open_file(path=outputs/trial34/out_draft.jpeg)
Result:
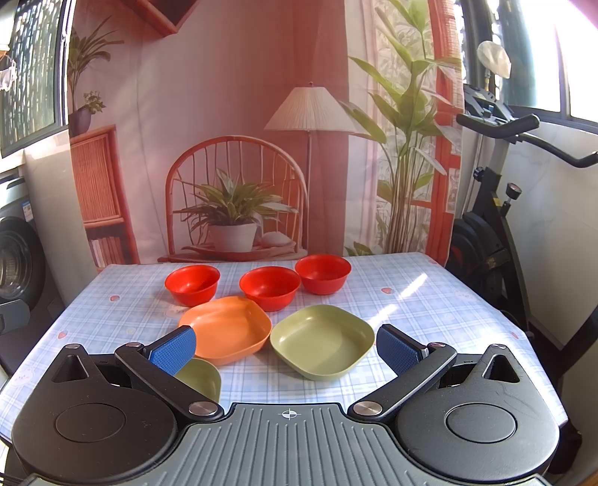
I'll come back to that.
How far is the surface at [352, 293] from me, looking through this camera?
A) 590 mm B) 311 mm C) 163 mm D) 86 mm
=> A
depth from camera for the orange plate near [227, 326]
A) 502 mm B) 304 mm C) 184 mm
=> A
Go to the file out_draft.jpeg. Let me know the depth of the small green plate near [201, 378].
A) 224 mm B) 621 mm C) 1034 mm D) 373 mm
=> D
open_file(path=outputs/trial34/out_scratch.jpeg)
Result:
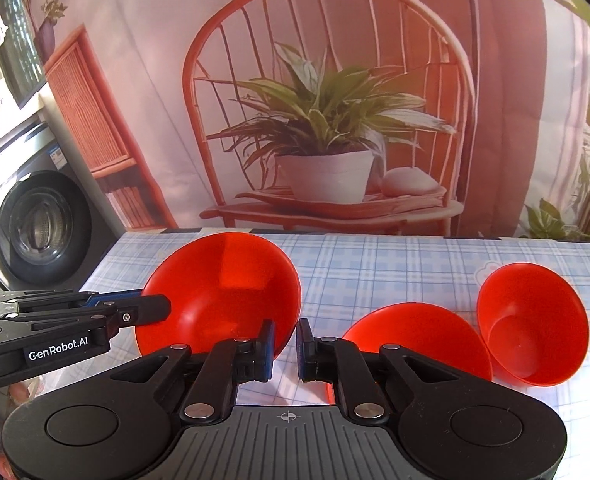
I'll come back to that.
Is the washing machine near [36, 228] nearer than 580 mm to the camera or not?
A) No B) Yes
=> A
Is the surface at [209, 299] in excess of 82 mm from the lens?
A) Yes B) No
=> A
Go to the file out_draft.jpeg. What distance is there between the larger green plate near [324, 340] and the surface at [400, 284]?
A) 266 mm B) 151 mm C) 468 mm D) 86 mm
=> A
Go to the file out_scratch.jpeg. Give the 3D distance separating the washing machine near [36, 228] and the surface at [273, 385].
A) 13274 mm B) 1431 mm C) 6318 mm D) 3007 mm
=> B
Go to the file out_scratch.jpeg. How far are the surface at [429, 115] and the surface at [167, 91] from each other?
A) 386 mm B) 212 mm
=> A
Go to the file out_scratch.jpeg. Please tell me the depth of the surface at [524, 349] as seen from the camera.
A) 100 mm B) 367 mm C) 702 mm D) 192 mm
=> D
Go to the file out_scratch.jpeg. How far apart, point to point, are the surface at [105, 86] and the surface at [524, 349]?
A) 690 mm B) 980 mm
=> A
